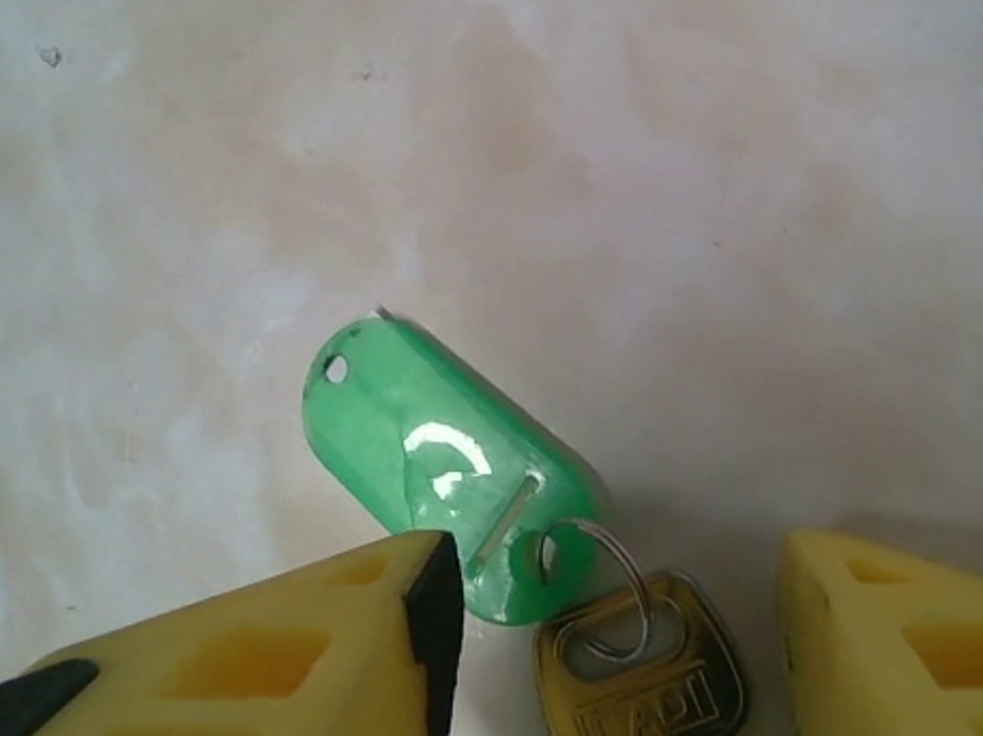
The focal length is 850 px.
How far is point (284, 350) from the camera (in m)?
0.122
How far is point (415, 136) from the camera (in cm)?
12.0
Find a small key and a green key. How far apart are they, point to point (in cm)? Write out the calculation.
Small key: pixel (677, 704), depth ~ 9.5 cm
Green key: pixel (436, 453), depth ~ 10.7 cm
Gap in the image plane ~ 3.9 cm
Depth gap = 10.7 - 9.5 = 1.2 cm
Distance = sqrt(gap in the image plane**2 + depth gap**2) = sqrt(3.9**2 + 1.2**2) = 4.1 cm
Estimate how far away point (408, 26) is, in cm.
12.3
